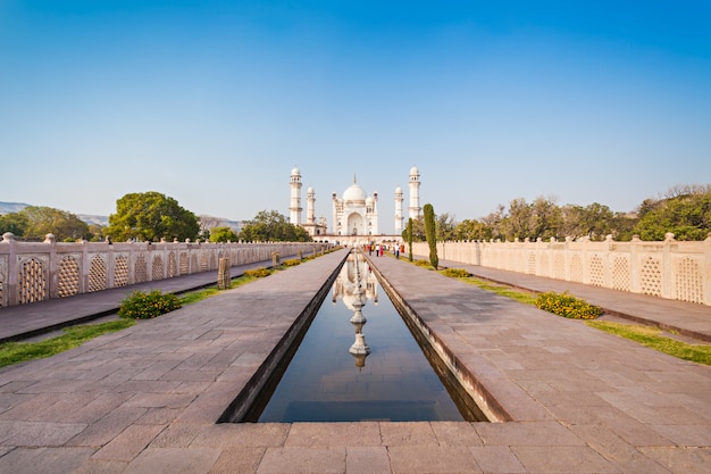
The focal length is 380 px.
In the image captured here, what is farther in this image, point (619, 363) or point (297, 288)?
point (297, 288)

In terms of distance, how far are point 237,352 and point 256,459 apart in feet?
7.81

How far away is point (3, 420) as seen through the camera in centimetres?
285

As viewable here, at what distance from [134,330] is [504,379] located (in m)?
5.43

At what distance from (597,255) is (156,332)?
12404mm

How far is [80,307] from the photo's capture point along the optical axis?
778 centimetres

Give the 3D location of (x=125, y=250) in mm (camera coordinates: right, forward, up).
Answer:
(-7375, 12031, -437)

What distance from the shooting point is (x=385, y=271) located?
18219mm

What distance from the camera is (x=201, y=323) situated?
20.7 ft

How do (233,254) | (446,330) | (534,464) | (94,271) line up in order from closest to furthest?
(534,464)
(446,330)
(94,271)
(233,254)

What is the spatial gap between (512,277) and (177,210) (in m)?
40.5

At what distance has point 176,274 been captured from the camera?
604 inches

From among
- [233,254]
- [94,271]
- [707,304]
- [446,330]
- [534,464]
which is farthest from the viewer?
[233,254]

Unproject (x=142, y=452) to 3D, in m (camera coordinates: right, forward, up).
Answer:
(-1.36, 2.40, -1.38)

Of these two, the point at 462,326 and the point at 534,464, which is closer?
the point at 534,464

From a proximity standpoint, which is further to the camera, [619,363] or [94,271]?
[94,271]

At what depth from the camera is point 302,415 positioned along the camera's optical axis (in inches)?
140

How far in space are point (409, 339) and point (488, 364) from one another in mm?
2446

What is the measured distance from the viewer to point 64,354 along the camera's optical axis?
4.61m

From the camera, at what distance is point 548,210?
37.1 meters

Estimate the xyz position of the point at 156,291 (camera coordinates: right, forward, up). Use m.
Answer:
(-3.98, 7.48, -1.09)

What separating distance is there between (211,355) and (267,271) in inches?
496

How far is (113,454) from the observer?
2.39 meters
